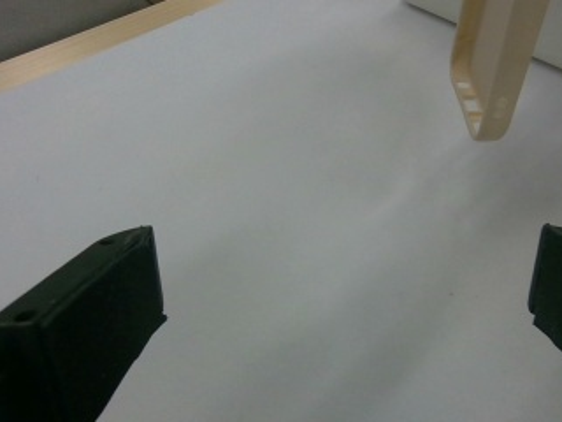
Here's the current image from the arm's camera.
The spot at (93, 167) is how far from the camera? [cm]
Approx. 27.5 centimeters
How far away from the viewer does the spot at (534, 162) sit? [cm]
Approx. 23.2 centimeters
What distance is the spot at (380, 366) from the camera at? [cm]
Approx. 17.3 centimeters
